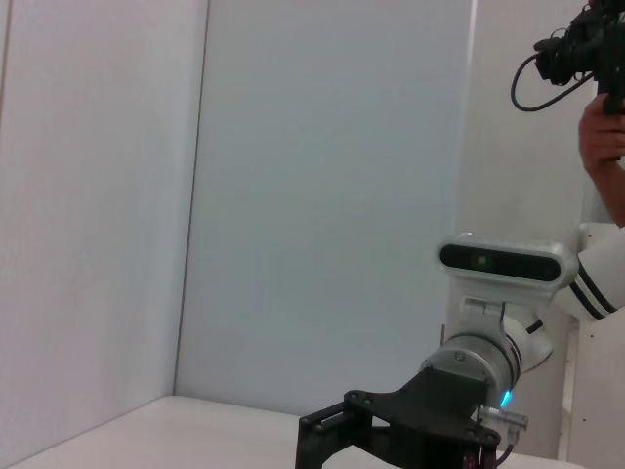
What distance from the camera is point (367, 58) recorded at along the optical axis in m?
0.804

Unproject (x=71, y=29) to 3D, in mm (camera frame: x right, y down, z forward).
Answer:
(-231, -205, 594)

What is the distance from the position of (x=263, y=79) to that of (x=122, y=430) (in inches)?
19.56

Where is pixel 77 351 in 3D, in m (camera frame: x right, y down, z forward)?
(-0.249, 0.125, 0.655)

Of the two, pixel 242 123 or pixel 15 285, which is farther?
pixel 242 123

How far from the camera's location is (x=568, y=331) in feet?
4.762

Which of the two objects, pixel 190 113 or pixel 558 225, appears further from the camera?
pixel 558 225

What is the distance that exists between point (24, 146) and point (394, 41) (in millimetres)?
482

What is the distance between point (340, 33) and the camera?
32.04 inches

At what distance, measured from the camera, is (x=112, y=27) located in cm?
65.8

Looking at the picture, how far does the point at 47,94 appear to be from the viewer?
0.569 m

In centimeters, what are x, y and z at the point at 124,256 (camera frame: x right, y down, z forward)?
(-21.9, 2.3, 72.2)

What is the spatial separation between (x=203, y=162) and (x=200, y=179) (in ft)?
0.080

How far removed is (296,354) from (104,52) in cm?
45.8

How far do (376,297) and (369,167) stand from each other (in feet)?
0.579

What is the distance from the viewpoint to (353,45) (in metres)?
0.809

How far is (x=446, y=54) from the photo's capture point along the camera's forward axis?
2.553 feet

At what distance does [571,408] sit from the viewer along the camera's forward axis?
4.763 feet

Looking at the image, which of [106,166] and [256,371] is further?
[256,371]

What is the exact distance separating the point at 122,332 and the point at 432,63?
523 mm

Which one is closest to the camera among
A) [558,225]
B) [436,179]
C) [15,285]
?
[15,285]

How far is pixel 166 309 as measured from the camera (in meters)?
0.834

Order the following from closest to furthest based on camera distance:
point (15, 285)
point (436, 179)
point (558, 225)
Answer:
point (15, 285) < point (436, 179) < point (558, 225)
